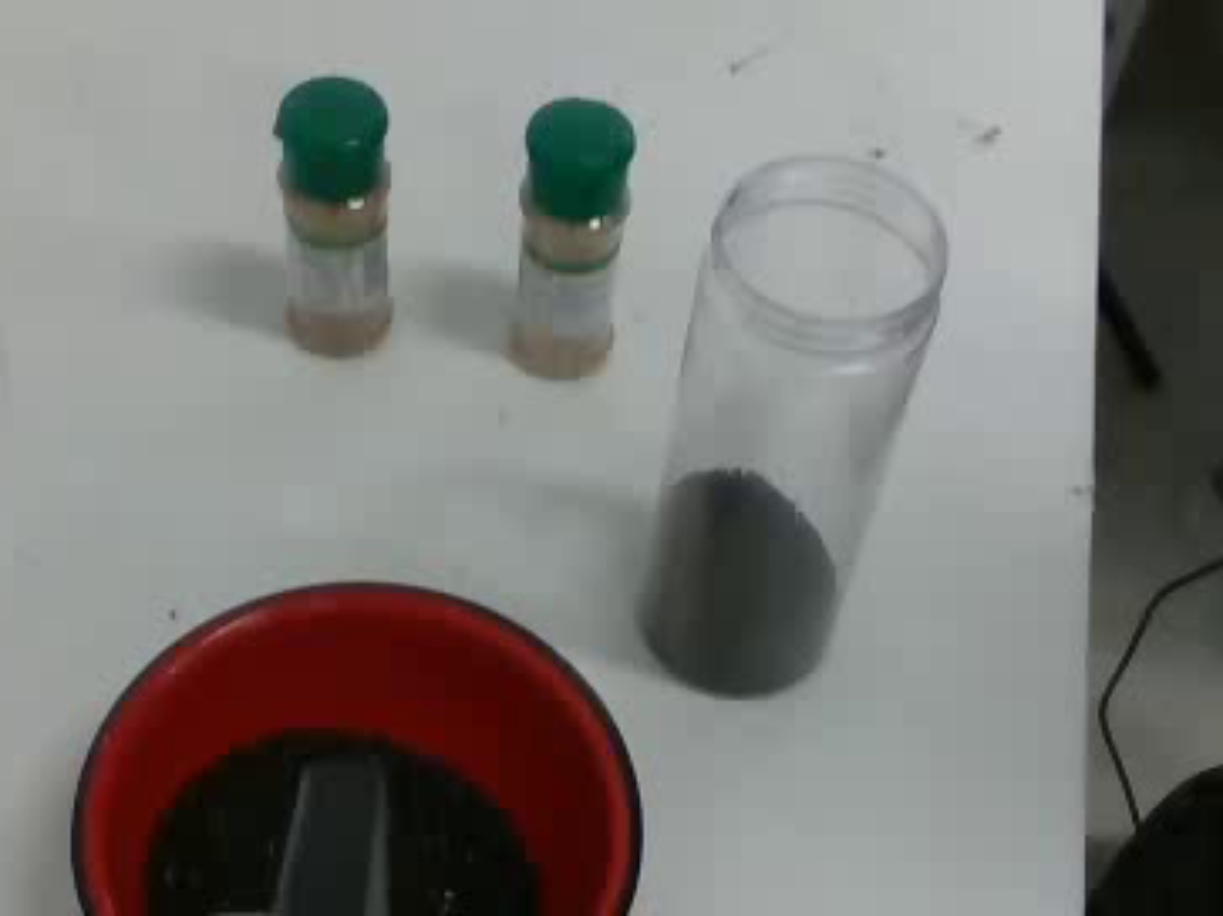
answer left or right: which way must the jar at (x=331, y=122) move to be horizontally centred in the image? Right
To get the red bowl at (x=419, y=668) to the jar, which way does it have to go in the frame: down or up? Up
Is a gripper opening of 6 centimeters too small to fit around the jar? No
